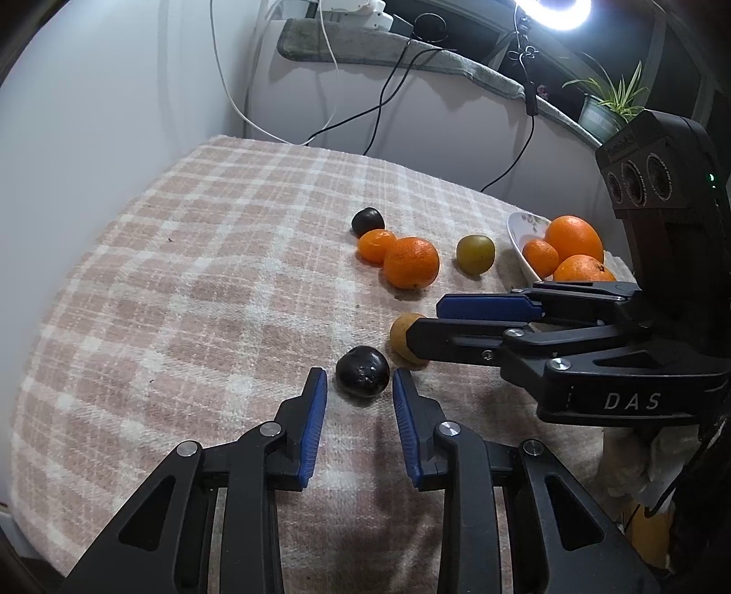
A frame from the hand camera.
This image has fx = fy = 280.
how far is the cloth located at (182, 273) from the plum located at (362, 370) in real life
126 mm
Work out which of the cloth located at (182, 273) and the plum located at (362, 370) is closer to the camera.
the plum
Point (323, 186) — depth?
255 mm
